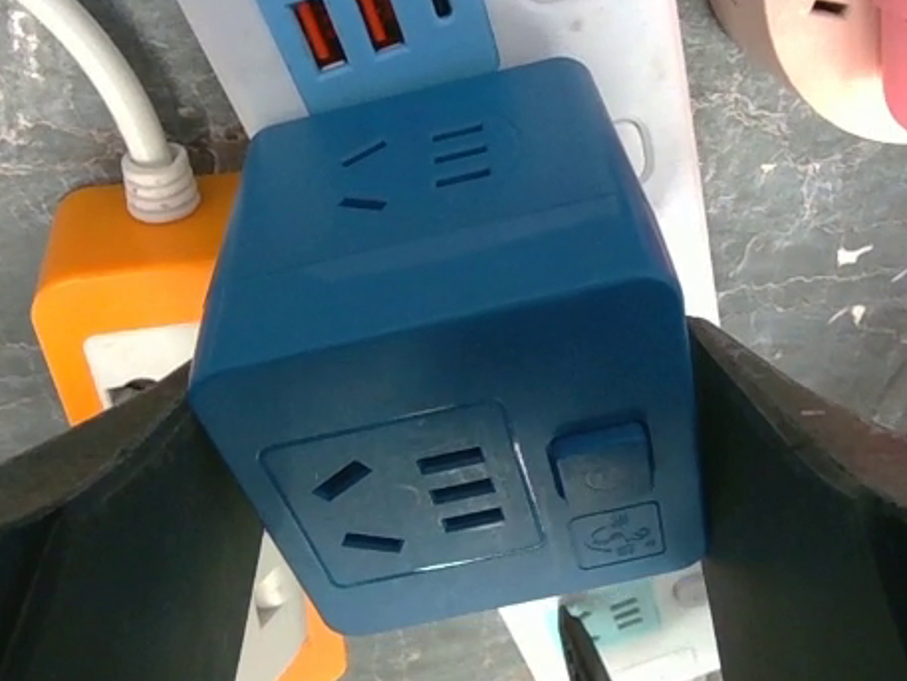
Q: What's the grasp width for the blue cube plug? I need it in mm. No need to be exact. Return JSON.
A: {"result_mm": 58}
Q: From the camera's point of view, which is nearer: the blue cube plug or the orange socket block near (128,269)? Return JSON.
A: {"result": "blue cube plug"}
